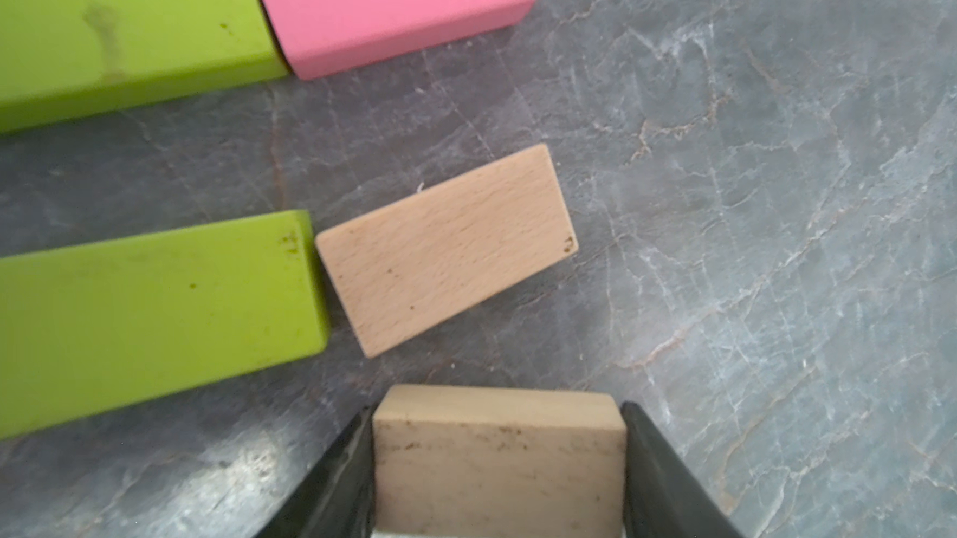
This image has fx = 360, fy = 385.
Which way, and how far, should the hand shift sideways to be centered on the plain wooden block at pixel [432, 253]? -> I'd say 1.5 cm left.
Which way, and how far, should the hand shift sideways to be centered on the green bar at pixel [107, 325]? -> I'd say 7.4 cm left.
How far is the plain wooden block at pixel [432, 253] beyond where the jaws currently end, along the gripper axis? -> Approximately 1.3 cm.
